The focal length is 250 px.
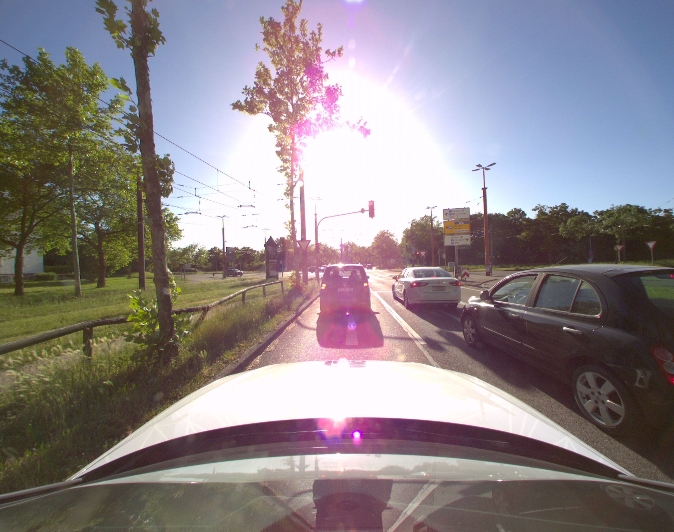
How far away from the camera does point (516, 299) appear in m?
3.69

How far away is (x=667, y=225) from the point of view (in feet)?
165

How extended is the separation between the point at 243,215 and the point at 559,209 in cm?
7310

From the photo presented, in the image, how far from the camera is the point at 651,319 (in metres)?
2.14

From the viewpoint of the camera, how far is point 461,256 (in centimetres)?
7062

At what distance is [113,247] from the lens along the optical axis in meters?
29.0

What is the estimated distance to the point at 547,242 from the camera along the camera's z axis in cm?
5795

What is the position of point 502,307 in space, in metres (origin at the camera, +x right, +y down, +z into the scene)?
(2.38, 0.64, 3.74)

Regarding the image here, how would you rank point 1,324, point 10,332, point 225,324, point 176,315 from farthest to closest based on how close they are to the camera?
point 1,324, point 10,332, point 225,324, point 176,315

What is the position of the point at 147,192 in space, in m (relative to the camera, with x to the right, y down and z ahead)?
(-2.86, -1.05, 3.72)

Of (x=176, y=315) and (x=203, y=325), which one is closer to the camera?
(x=176, y=315)

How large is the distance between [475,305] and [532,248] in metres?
73.1

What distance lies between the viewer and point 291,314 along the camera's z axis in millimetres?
7401

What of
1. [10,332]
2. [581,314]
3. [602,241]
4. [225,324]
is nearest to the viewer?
[581,314]

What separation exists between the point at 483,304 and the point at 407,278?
184 inches

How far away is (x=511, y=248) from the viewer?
63433 millimetres

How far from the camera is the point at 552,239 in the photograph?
186 ft

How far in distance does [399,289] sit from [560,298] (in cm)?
711

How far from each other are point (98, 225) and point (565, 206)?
87.7 meters

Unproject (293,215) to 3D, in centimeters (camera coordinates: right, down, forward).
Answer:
(-237, -238, 1253)

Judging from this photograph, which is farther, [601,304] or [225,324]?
[225,324]

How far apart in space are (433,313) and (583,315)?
17.7ft
